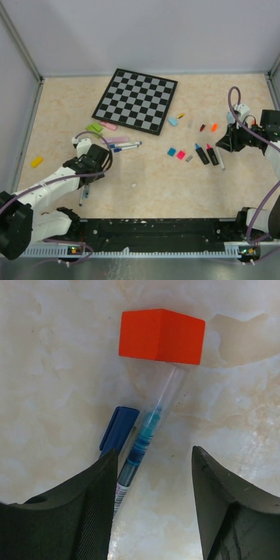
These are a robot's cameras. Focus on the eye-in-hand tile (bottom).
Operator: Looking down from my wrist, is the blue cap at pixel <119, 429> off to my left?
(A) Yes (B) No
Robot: (A)
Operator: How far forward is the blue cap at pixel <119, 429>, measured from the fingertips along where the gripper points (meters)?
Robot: 0.013 meters.
